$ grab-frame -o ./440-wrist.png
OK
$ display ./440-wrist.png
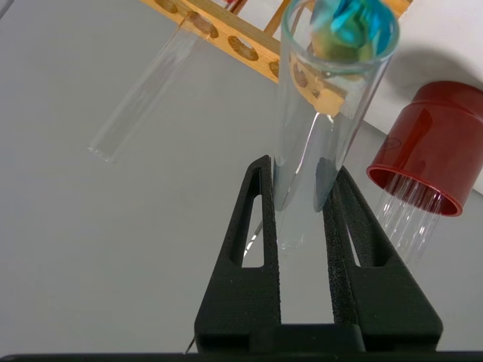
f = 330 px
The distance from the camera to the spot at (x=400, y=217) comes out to 40.3 cm.
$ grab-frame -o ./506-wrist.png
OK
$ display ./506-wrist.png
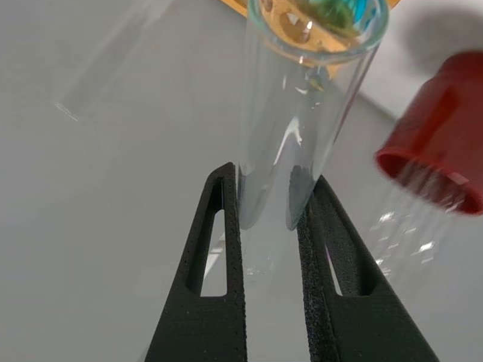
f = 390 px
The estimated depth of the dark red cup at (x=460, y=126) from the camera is 24.5 cm.
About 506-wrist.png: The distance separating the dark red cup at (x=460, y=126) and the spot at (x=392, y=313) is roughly 20.9 cm.
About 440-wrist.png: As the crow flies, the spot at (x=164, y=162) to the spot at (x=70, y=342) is 24.1 cm.
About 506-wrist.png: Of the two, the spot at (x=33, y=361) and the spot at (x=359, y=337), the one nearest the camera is the spot at (x=359, y=337).
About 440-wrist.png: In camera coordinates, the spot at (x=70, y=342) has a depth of 40.3 cm.
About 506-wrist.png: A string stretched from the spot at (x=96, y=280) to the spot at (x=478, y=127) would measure 36.0 cm.
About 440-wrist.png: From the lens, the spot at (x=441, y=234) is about 40.7 cm away.
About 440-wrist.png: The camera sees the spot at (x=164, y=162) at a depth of 41.1 cm.
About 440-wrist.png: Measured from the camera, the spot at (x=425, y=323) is 6.4 cm away.
